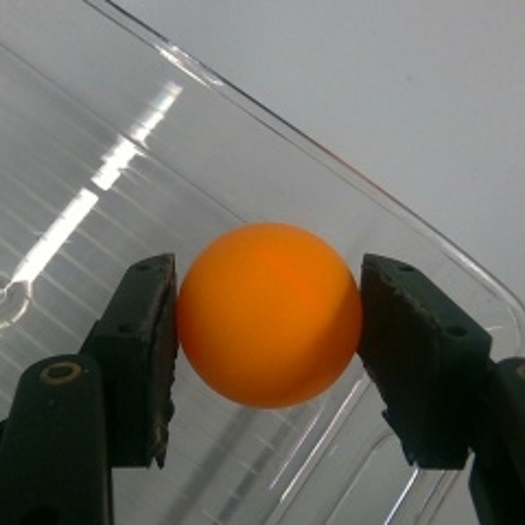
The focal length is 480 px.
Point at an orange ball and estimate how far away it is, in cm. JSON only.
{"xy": [267, 307], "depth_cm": 7.8}
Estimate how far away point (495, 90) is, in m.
0.196
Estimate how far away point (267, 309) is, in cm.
7.8
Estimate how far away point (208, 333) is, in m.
0.083
